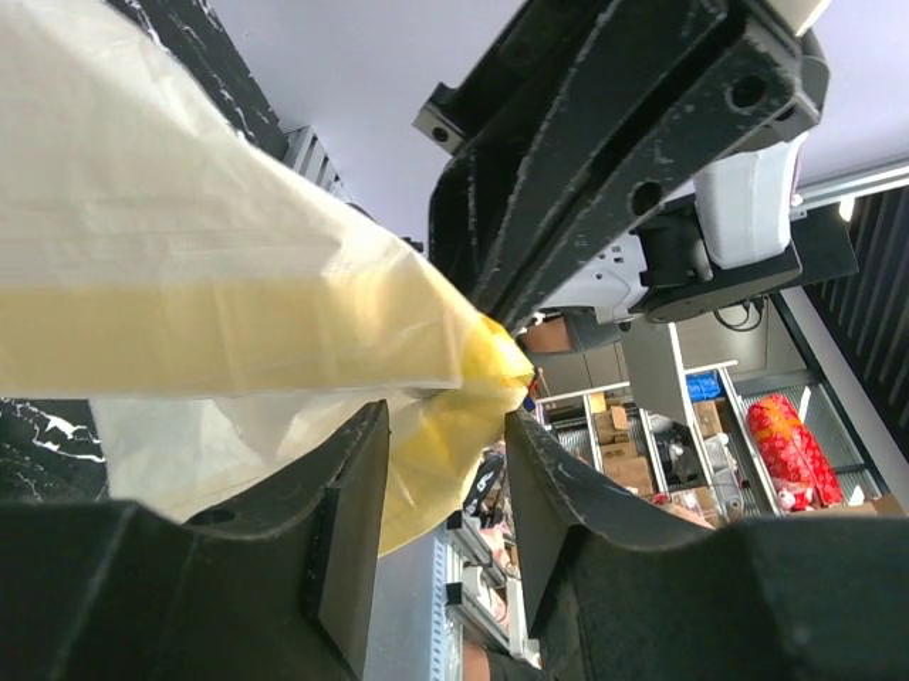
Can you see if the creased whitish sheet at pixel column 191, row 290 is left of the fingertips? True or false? True
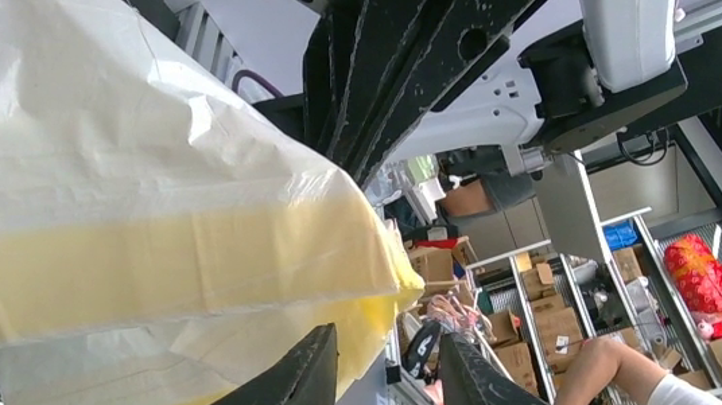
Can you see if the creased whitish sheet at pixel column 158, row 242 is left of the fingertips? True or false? True
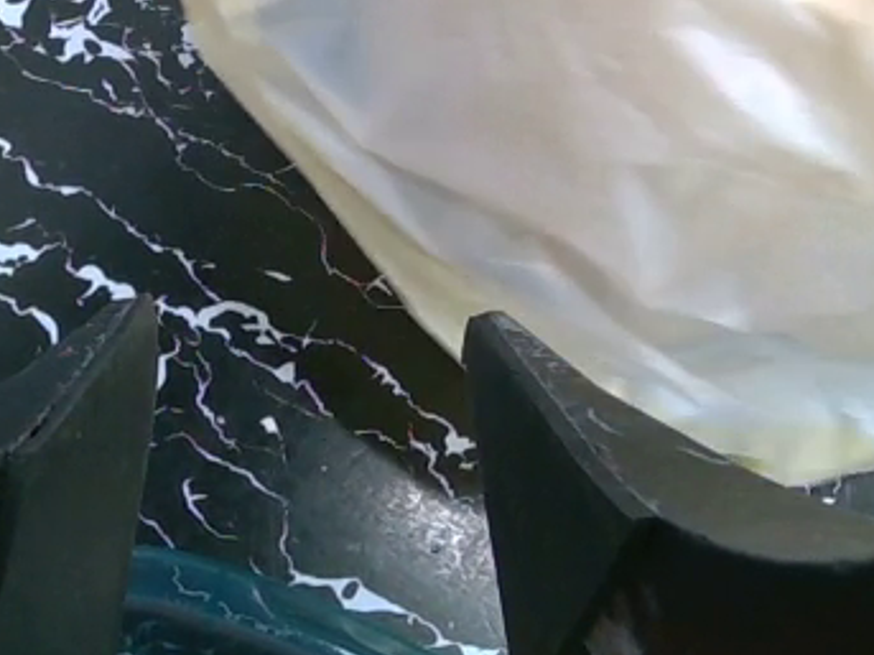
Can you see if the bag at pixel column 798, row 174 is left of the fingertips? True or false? False
